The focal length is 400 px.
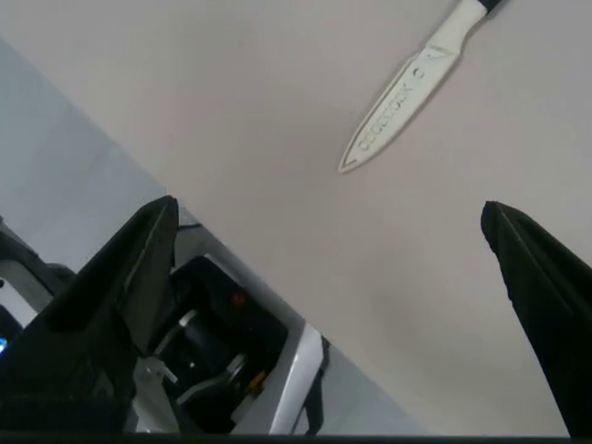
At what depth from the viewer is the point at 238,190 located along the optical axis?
0.952 feet

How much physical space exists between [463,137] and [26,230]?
4.394 ft

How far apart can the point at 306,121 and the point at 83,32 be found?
197 millimetres

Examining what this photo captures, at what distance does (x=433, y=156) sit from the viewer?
261 millimetres

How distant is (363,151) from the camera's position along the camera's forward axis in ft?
0.89

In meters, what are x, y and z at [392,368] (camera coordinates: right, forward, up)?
(0.060, 0.252, -0.091)

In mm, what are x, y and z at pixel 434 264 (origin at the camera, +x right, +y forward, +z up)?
(86, 251, -26)

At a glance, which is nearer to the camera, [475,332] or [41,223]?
[475,332]

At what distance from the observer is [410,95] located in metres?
0.27

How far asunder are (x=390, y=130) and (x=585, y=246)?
0.448 feet

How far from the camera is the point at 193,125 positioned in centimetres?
29.9

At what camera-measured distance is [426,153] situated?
0.26 meters

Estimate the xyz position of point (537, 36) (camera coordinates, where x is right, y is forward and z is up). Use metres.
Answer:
(0.156, 0.258, 0.120)

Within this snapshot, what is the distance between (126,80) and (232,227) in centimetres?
14.1

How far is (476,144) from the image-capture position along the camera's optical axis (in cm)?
25.5

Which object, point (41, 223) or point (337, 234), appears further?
point (41, 223)

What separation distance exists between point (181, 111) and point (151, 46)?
5.8 cm

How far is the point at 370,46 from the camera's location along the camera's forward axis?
276mm

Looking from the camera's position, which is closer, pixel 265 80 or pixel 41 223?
pixel 265 80

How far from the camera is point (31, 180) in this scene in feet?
4.06

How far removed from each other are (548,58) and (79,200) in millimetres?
1225
